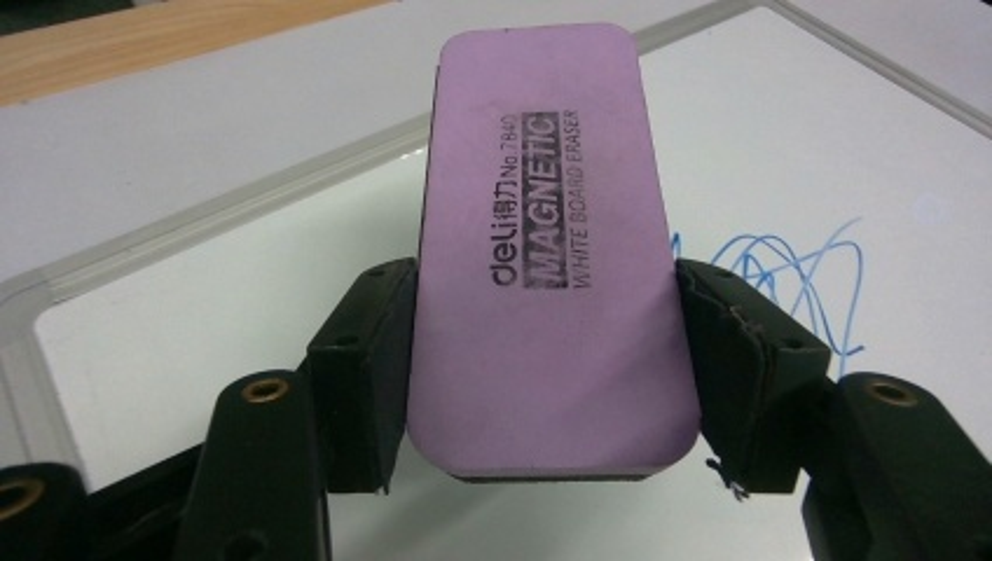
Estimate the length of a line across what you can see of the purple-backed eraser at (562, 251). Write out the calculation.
True span ≈ 4.6 cm
Endpoints: (422, 251), (670, 251)
Span in the image = 670 - 422 = 248 px
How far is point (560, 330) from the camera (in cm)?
8.7
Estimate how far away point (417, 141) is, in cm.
22.7
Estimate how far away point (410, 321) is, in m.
0.087
